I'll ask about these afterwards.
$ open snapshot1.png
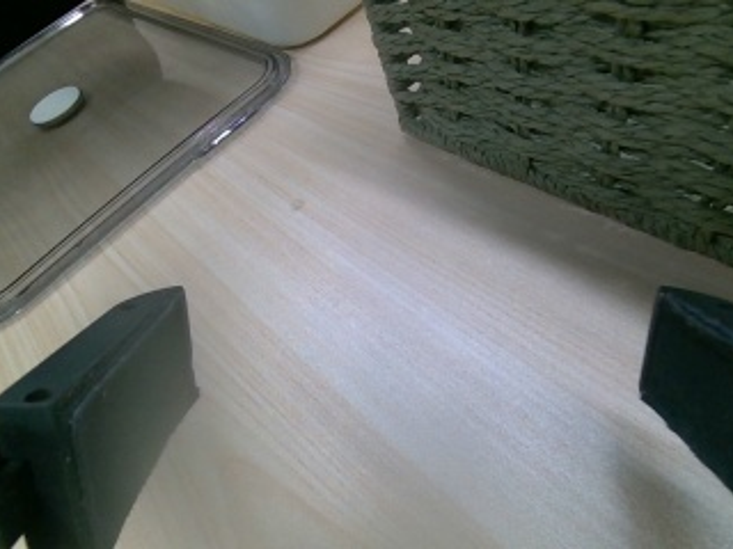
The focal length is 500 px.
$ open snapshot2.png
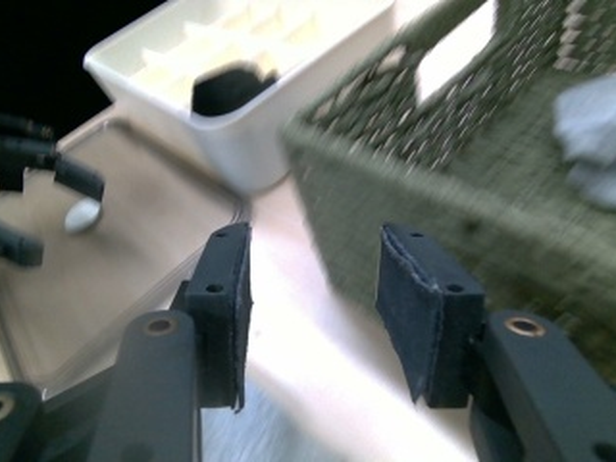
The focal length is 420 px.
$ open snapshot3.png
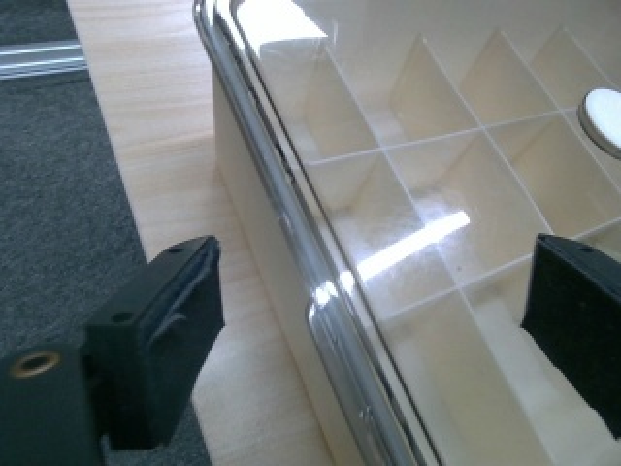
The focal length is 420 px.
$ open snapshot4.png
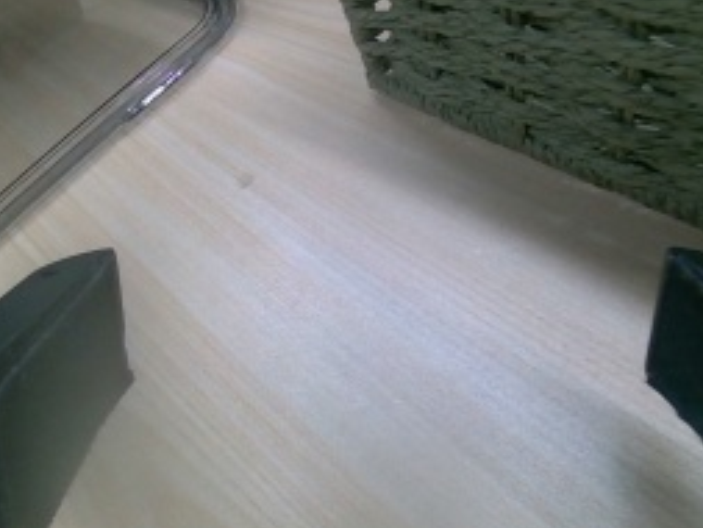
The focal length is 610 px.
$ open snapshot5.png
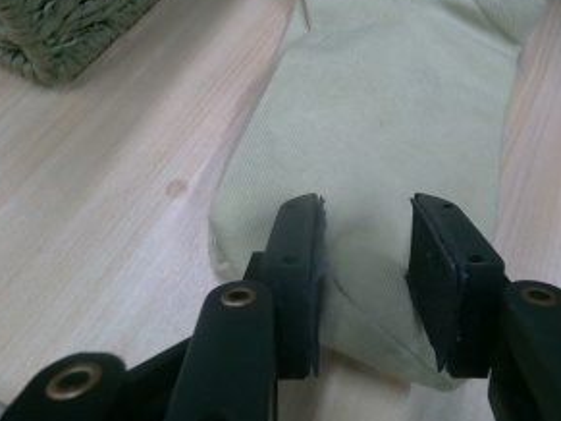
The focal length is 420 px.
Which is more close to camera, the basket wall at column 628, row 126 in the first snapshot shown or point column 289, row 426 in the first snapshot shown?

basket wall at column 628, row 126 in the first snapshot shown

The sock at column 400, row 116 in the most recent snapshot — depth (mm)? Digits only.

134

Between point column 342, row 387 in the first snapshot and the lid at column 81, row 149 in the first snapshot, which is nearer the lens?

point column 342, row 387 in the first snapshot

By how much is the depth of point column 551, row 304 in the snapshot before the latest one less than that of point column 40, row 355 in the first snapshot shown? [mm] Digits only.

54

